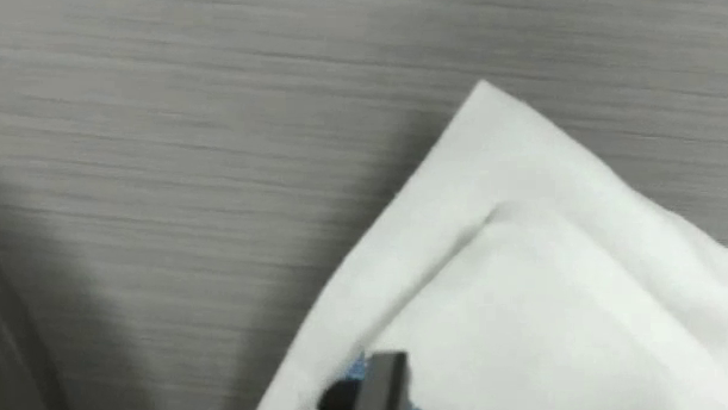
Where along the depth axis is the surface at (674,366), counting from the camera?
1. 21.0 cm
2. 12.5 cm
1
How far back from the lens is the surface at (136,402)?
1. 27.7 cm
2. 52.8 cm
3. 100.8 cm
1
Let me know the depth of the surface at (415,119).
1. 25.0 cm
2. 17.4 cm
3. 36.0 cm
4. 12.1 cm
1
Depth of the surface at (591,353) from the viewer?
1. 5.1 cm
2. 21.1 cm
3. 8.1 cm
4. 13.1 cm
2
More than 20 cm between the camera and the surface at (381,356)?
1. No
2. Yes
1
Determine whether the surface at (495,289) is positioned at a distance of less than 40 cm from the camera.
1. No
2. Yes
2
